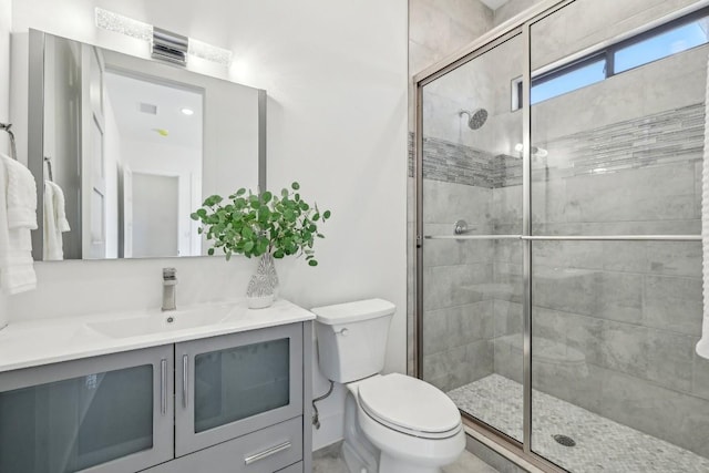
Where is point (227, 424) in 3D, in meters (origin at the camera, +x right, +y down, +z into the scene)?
(-0.40, 0.60, 1.06)

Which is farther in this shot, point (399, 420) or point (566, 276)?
point (566, 276)

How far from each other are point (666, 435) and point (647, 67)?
1850mm

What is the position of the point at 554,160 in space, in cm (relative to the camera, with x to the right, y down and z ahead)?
(113, -43, 189)

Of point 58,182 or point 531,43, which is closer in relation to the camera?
point 58,182

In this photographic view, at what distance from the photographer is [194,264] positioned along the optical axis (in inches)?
54.9

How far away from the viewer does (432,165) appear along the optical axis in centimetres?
210

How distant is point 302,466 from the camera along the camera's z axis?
3.94 ft

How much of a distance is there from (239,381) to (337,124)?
1306mm

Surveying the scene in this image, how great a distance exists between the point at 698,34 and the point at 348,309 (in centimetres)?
199

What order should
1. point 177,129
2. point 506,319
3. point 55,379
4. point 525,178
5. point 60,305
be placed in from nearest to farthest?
point 55,379
point 60,305
point 177,129
point 525,178
point 506,319

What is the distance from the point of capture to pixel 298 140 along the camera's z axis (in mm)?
1652

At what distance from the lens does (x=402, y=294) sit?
2.07 meters

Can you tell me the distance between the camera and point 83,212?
3.91 ft

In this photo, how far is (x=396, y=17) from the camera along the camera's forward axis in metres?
2.03

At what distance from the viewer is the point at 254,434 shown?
1.11 metres

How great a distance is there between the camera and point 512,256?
1.91m

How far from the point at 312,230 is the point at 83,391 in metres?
0.90

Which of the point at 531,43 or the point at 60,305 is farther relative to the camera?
the point at 531,43

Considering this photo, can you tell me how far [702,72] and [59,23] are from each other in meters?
2.62

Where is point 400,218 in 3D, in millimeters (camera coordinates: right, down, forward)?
(282, -109, 2045)

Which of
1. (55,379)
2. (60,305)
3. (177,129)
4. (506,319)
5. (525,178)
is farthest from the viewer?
(506,319)

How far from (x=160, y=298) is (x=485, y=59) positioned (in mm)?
1990
